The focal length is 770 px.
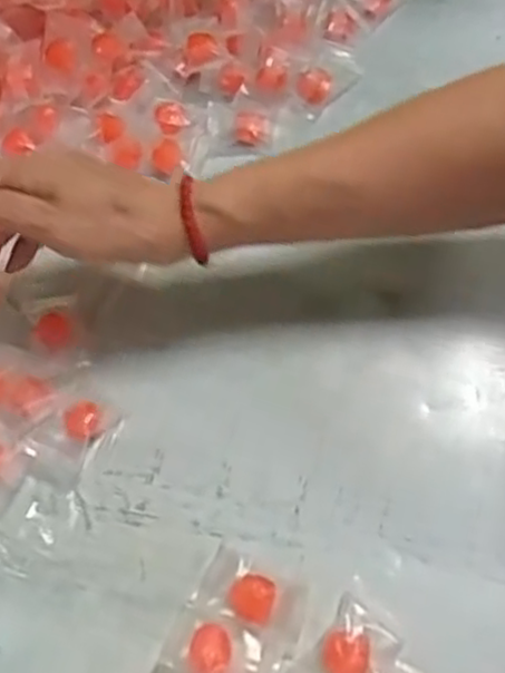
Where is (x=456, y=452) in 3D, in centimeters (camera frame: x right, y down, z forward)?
(10.5, 5.7, 41.0)

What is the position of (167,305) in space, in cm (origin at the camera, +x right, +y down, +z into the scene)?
(-5.0, -2.0, 45.5)

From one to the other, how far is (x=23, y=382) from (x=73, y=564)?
98 millimetres

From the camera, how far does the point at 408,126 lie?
34.1cm

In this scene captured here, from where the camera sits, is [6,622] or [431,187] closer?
[431,187]

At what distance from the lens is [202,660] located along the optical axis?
0.375m

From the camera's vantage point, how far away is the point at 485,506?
400 millimetres

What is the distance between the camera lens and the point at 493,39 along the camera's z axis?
1.688 feet

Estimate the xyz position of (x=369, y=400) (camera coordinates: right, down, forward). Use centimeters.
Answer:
(6.3, 3.2, 42.4)

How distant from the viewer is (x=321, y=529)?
1.320ft

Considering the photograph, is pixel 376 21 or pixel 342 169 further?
pixel 376 21

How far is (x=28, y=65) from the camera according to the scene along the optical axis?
49.7cm

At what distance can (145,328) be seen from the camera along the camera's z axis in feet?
1.485

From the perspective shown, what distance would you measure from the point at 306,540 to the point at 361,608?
0.132 feet

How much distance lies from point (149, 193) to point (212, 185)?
31 millimetres

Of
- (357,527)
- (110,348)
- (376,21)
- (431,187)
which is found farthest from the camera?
(376,21)

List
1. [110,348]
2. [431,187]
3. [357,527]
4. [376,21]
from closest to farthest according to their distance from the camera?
[431,187] < [357,527] < [110,348] < [376,21]

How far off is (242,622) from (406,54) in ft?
1.218

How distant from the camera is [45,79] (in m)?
0.497

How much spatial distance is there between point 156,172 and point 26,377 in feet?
0.495

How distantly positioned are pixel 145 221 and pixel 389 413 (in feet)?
0.546

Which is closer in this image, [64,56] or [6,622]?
[6,622]

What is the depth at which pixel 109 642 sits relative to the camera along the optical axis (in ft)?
1.299
